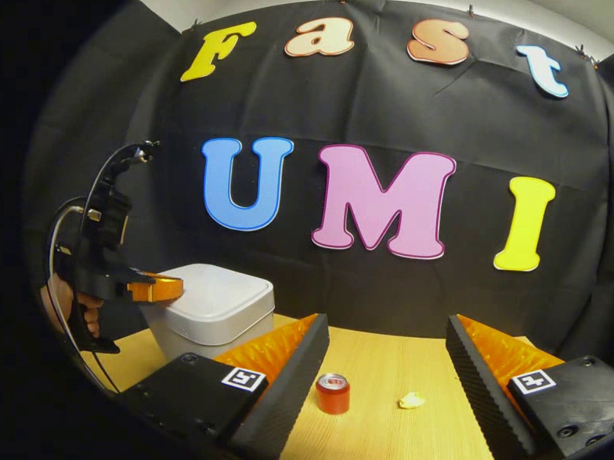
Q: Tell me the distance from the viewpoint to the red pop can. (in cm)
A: 34.1 cm
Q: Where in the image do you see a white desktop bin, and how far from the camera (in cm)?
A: (214, 311), 33.5 cm
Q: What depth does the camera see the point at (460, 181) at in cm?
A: 54.8 cm
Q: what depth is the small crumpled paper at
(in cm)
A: 40.1 cm
